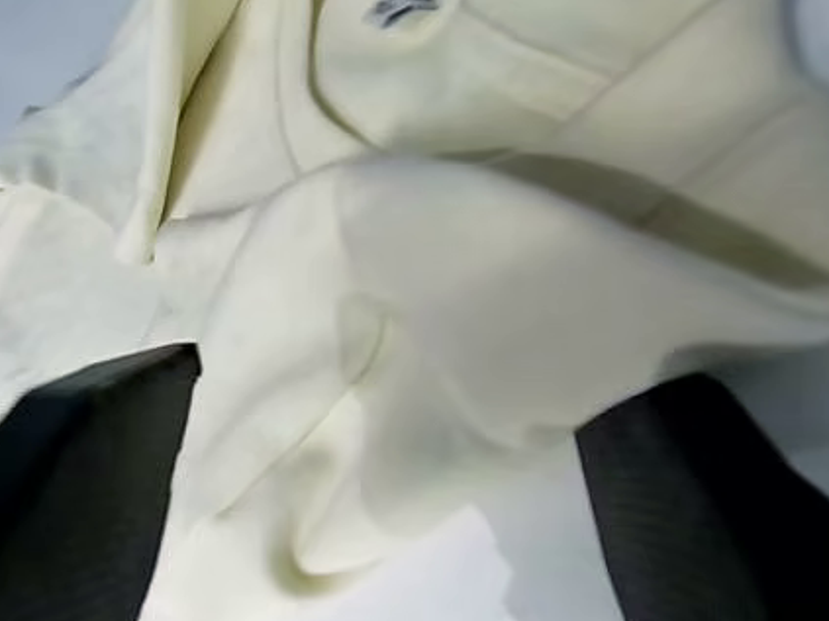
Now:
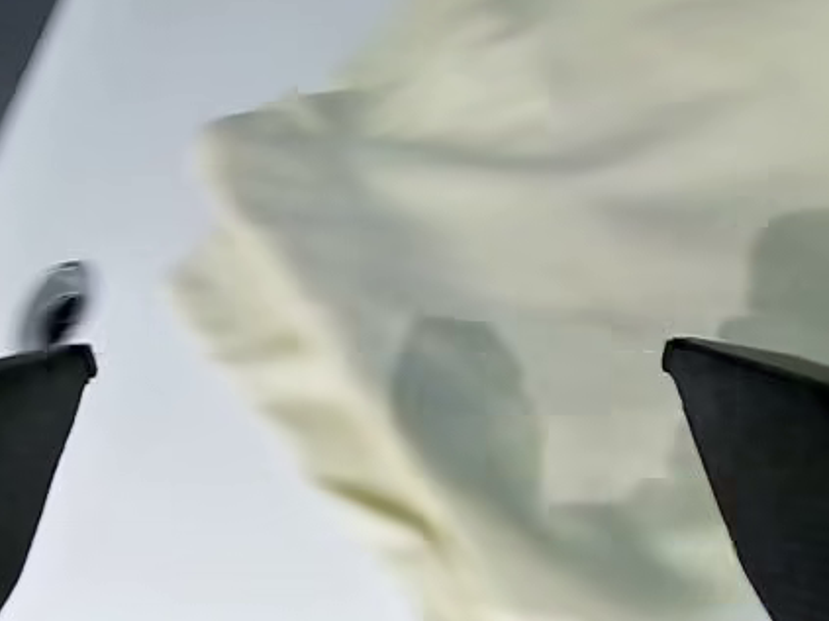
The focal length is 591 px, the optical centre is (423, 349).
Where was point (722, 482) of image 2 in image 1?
on the gripper
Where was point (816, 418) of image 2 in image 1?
on the gripper
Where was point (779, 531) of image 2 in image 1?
on the gripper
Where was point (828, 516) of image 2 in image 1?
on the gripper
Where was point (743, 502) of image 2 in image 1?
on the gripper
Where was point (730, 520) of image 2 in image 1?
on the gripper
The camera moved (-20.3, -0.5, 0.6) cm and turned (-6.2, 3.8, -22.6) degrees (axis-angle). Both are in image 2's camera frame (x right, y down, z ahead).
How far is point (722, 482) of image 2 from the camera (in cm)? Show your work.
Same point in image 1: it moves with the camera, so can't triangulate
Depth by eye ~ 8.6 cm
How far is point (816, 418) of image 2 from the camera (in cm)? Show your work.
Same point in image 1: it moves with the camera, so can't triangulate
Depth by eye ~ 6.6 cm
